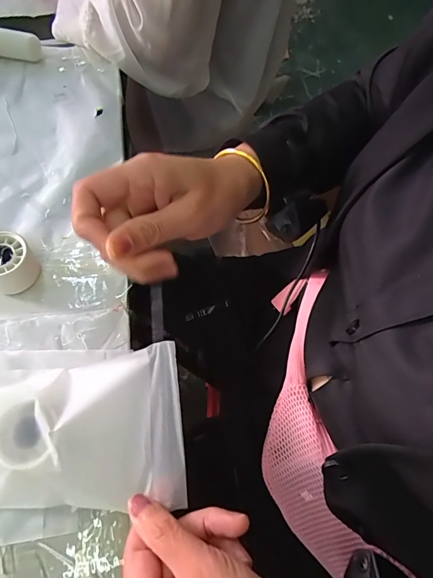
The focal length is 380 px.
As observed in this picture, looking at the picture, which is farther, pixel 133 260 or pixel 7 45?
pixel 7 45

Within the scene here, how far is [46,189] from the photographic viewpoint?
0.379 meters

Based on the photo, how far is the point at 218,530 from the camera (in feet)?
0.796

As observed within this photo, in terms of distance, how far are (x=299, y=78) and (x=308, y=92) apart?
6.7 cm

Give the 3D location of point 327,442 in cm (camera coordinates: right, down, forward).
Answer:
(8.9, 12.5, 31.6)

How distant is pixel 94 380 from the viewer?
0.884 ft

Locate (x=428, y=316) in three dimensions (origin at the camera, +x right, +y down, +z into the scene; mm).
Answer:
(107, 14, 200)

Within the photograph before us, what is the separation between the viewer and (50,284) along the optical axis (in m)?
0.338

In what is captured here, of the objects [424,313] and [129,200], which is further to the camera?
[129,200]

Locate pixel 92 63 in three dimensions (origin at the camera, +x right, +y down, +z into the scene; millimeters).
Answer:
(-164, -296, 480)

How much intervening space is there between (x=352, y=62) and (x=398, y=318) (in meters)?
1.829

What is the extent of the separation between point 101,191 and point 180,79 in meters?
0.360

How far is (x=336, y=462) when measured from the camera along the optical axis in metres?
0.222

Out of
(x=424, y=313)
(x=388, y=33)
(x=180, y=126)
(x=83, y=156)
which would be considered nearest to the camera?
(x=424, y=313)

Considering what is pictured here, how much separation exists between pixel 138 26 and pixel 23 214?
0.266 meters

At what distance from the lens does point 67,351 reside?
30.8cm

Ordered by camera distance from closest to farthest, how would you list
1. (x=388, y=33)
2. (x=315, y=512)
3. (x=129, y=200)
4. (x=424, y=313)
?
(x=424, y=313)
(x=129, y=200)
(x=315, y=512)
(x=388, y=33)

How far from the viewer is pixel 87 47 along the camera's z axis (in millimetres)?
473

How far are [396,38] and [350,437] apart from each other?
2014 mm

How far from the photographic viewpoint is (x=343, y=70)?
64.67 inches

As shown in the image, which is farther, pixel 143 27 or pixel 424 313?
pixel 143 27

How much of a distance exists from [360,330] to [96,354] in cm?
20.5

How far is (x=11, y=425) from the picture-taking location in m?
0.254
